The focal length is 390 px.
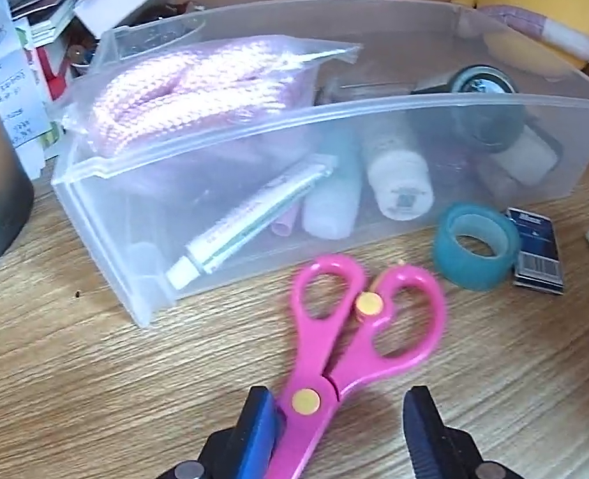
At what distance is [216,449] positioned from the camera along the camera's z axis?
8.2 centimetres

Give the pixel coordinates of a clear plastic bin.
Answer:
[467, 107]

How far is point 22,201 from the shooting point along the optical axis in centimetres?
19.2

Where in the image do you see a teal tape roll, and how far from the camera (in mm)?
[450, 262], 157 mm

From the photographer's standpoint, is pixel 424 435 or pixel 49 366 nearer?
pixel 424 435

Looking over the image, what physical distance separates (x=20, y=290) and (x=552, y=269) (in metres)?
0.26

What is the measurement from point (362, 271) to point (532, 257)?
0.275ft

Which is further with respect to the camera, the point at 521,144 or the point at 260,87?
the point at 521,144

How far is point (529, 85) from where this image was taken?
212 millimetres

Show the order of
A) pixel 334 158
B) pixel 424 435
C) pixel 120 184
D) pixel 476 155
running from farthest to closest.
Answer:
pixel 476 155 → pixel 334 158 → pixel 120 184 → pixel 424 435

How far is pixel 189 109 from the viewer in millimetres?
95

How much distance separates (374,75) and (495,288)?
201mm

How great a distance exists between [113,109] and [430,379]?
0.447 ft

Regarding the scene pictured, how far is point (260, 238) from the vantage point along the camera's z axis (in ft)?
0.49

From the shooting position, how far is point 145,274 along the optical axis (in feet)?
0.45

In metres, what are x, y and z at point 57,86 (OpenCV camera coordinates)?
(-0.161, -0.109, 0.217)

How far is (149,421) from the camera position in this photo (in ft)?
0.41

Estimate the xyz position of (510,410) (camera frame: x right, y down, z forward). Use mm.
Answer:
(80, 62, 119)

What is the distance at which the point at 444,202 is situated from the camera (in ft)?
0.55
